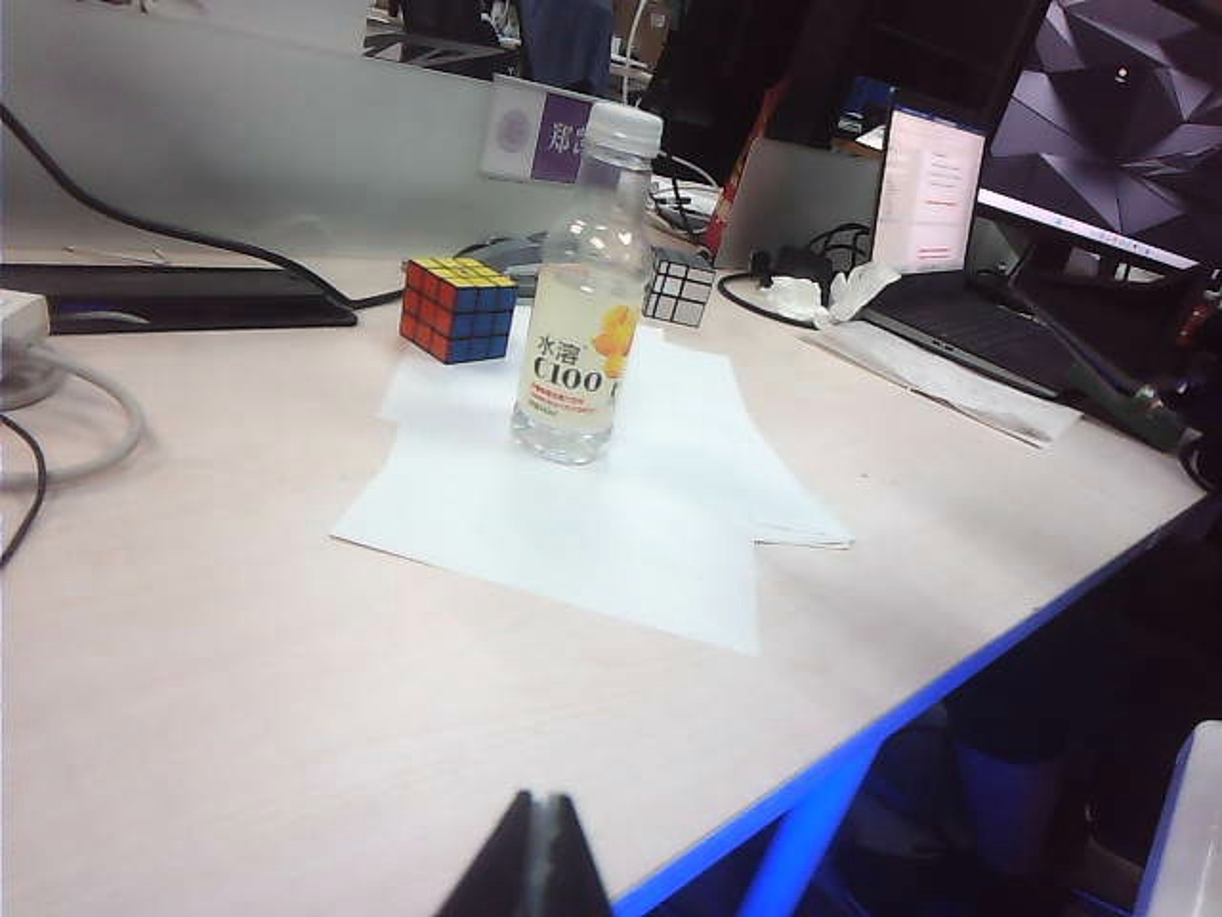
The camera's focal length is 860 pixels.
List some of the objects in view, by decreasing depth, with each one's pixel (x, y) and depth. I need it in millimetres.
- black computer monitor: [1108, 140], 1308 mm
- black computer monitor: [713, 77], 1173 mm
- black laptop: [930, 170], 1104 mm
- black keyboard: [965, 325], 1085 mm
- crumpled white tissue: [795, 298], 997 mm
- crumpled white tissue: [852, 293], 987 mm
- white paper sheet: [1039, 423], 845 mm
- colorful Rubik's cube: [680, 289], 839 mm
- colorful Rubik's cube: [459, 310], 599 mm
- black keyboard: [81, 298], 526 mm
- white paper sheet: [659, 532], 485 mm
- clear plastic bottle: [596, 258], 472 mm
- white power adapter: [23, 316], 427 mm

